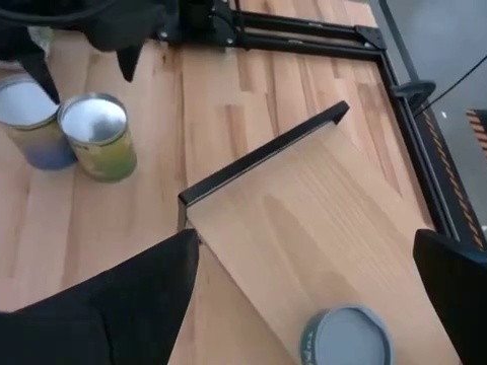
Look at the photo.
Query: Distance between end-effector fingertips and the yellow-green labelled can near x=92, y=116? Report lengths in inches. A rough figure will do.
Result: ~13 inches
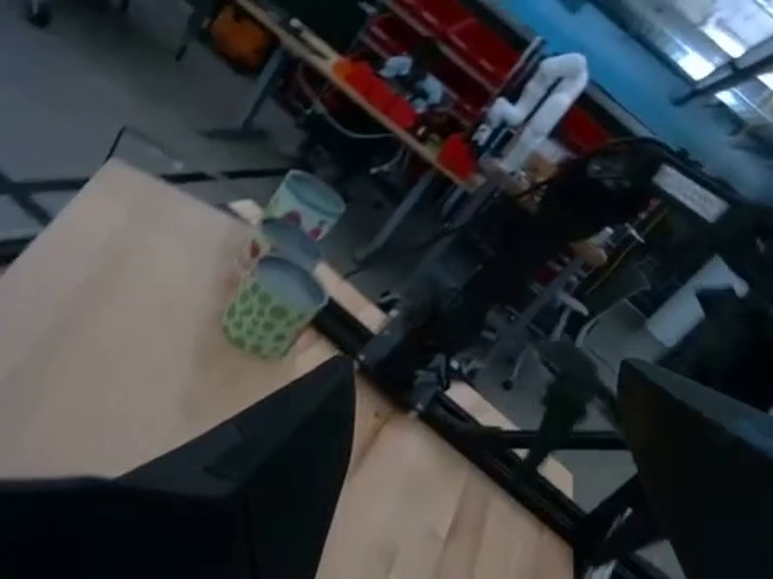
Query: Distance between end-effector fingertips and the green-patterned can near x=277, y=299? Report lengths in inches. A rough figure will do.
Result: ~12 inches
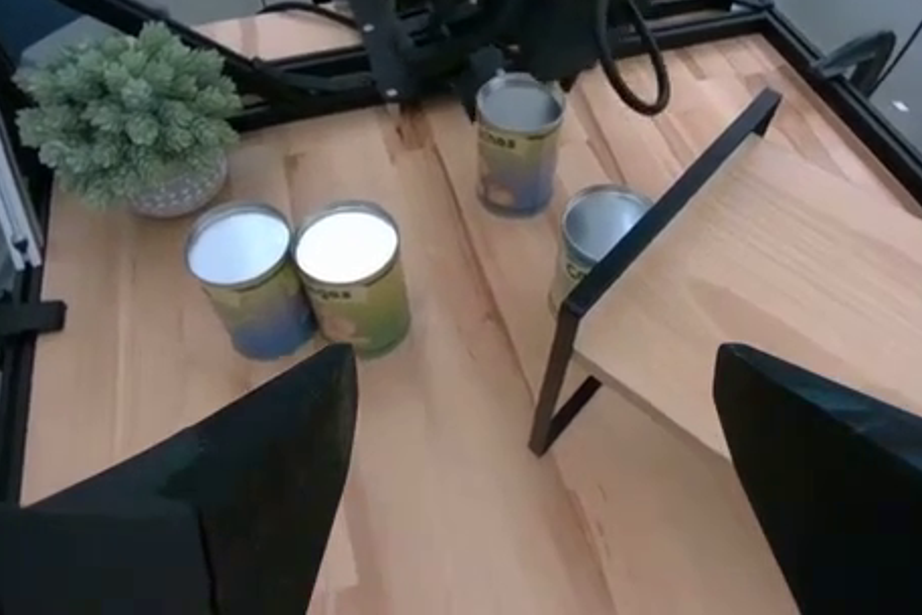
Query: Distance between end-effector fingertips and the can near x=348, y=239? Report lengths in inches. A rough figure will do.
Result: ~13 inches
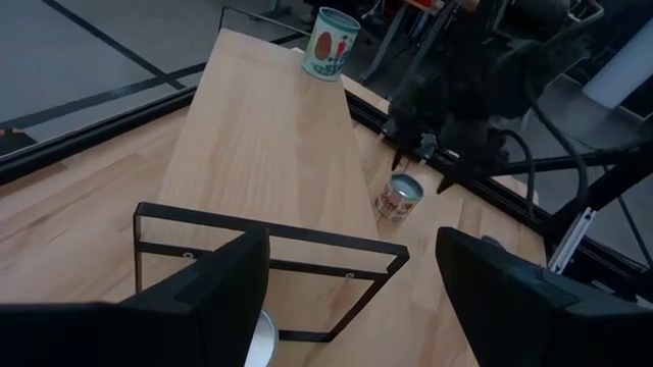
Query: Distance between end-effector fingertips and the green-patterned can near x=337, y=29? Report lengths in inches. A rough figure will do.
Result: ~17 inches
